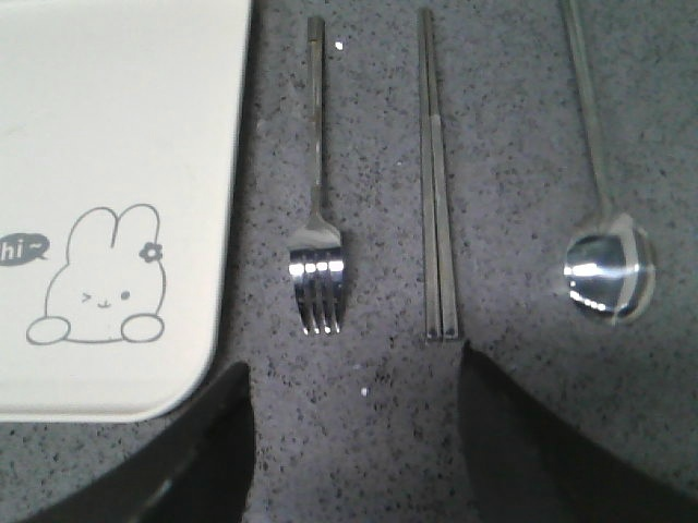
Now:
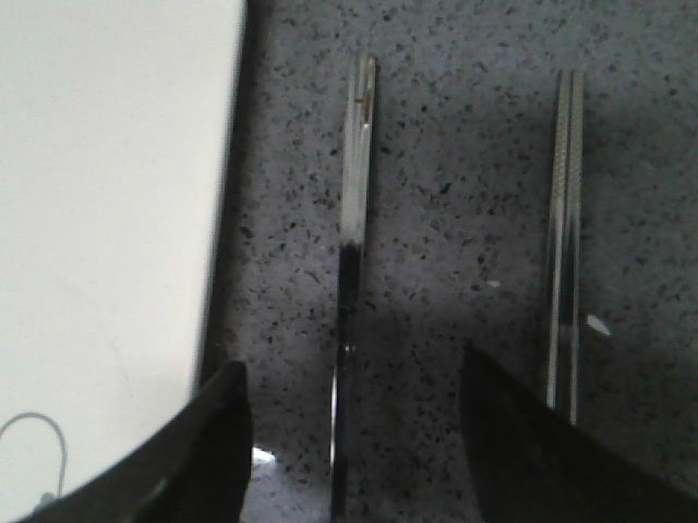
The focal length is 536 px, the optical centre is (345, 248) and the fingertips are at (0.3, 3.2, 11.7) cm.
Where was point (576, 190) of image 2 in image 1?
[432, 58]
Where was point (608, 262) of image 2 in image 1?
[454, 89]
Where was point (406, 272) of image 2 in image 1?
[347, 111]
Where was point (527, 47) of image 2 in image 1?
[401, 3]
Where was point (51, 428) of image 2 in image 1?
[152, 211]
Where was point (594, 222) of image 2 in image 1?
[445, 73]
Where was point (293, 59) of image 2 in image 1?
[279, 26]
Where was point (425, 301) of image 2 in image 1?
[359, 122]
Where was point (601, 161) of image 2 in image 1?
[445, 46]
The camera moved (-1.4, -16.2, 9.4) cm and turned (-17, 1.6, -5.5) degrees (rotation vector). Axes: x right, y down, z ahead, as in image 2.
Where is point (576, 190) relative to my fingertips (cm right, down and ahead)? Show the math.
Same point in image 1: (432, 58)
Lens distortion: small
With the camera's turn undone = (432, 58) rotated by (17, -1.6, 5.5) degrees = (459, -136)
Shift in y = -136 - 190 = -326 px
Pixels from centre = -136 - 248 = -384 px
Depth = (focal length × move down - pixels from centre × move ahead) / shift = (536 × (-16.2) - (-384) × 9.4) / (-326) = (-8683.2 - (-3609.6)) / (-326) = -5073.6 / (-326) = 15.6 cm
Right of the camera = (x - centre x) × depth / focal length = (576 - 345) × 15.6 / 536 = 6.7 cm
Down from the camera = (y - centre y) × depth / focal length = (190 - 248) × 15.6 / 536 = -1.7 cm
From the fingertips = (right, down, depth) - fingertips = (6.7, -1.7, 15.6) - (0.3, 3.2, 11.7) = (6.4, -4.9, 3.9) cm
Is that point where the fingertips would close? no
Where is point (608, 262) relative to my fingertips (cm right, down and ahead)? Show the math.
Same point in image 1: (454, 89)
Lens distortion: small
With the camera's turn undone = (454, 89) rotated by (17, -1.6, 5.5) degrees = (478, -92)
Shift in y = -92 - 262 = -354 px
Pixels from centre = -92 - 248 = -340 px
Depth = (focal length × move down - pixels from centre × move ahead) / shift = (536 × (-16.2) - (-340) × 9.4) / (-354) = (-8683.2 - (-3196)) / (-354) = -5487.2 / (-354) = 15.5 cm
Right of the camera = (x - centre x) × depth / focal length = (608 - 345) × 15.5 / 536 = 7.6 cm
Down from the camera = (y - centre y) × depth / focal length = (262 - 248) × 15.5 / 536 = 0.4 cm
From the fingertips = (right, down, depth) - fingertips = (7.6, 0.4, 15.5) - (0.3, 3.2, 11.7) = (7.3, -2.8, 3.8) cm
Is that point where the fingertips would close? no
